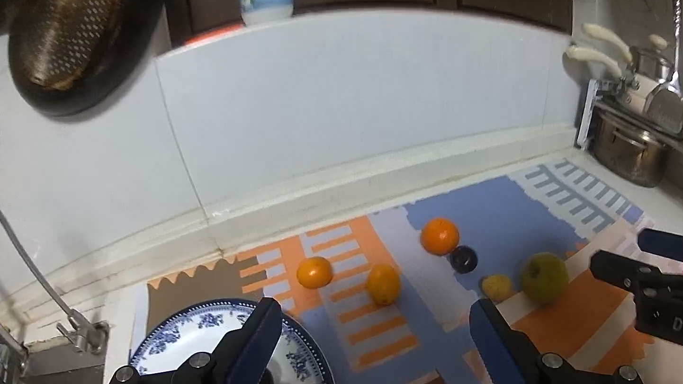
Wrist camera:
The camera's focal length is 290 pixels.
Is the smaller orange near column 314, row 272 narrow enough to be grasped by fingers that can open only to 1.5 cm? Answer: Nope.
Is the small yellow fruit near column 382, row 284 too big across to fit between gripper fingers set to 5.4 cm? Answer: Nope.
